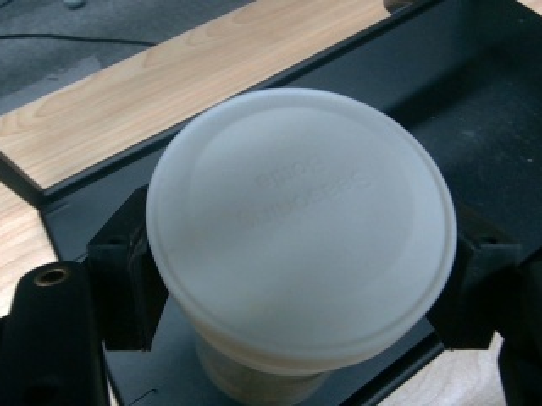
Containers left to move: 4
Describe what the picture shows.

A round container with a whitish lid sits between two black gripper fingers above a dark tray-like surface with light wood around it.

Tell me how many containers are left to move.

4 containers

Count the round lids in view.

There is one round lid.

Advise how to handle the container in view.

Grip its sides gently and keep it upright.

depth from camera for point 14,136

0.287m or so.

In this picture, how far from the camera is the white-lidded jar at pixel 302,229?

0.076m, roughly.

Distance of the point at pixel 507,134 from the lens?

The point at pixel 507,134 sits about 0.275m away.

